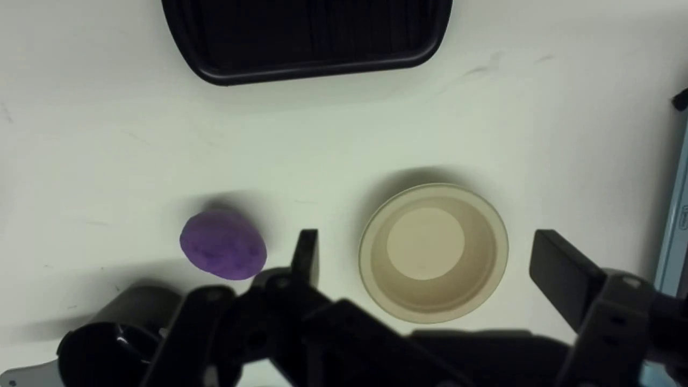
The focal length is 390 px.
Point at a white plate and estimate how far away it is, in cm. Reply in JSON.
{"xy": [424, 242], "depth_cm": 44.7}
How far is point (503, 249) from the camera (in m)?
0.417
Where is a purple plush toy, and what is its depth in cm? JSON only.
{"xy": [223, 245], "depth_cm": 36.8}
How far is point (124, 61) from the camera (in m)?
0.381
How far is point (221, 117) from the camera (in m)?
0.398
